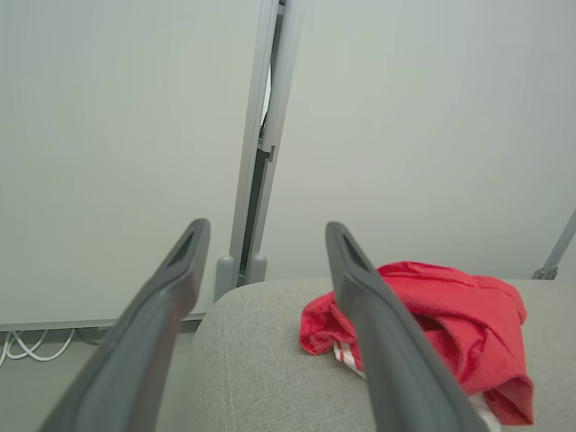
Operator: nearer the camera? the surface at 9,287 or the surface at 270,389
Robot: The surface at 270,389, I think.
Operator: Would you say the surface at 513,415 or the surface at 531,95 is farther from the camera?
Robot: It would be the surface at 531,95.
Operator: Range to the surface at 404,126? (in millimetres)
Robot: 663 mm, roughly.
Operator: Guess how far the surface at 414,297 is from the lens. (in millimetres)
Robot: About 253 mm.
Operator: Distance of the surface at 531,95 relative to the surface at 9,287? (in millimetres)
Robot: Straight line: 1245 mm.
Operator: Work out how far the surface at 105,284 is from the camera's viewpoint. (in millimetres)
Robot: Approximately 588 mm.
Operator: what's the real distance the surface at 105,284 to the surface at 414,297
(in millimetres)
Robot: 598 mm
